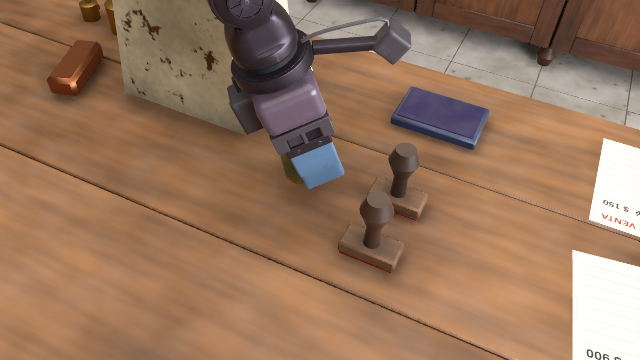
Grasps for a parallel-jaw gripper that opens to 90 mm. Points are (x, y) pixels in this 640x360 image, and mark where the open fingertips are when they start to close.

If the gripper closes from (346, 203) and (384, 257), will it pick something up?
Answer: Yes

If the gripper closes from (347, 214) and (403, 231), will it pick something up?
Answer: Yes

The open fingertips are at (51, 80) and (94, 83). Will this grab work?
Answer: Yes

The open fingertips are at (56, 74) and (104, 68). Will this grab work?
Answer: Yes

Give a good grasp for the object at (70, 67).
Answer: [[44, 86], [95, 82]]

